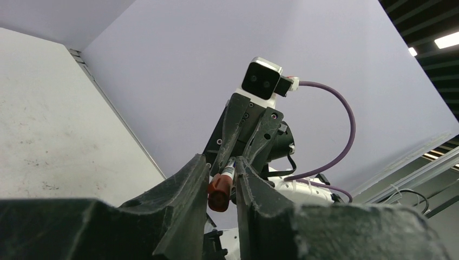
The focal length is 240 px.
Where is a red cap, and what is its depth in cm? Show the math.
Pixel: (219, 194)
Opposite edges: (207, 190), (230, 194)
Span in the image = sqrt((230 - 207)^2 + (194 - 190)^2) = 23 px
True span ≈ 1.2 cm
Distance from the camera = focal length * true span / span in the image = 240 * 1.2 / 23 = 12.5 cm
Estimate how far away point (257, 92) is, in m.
0.301
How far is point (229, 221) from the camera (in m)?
0.877
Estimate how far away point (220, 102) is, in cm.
82.7
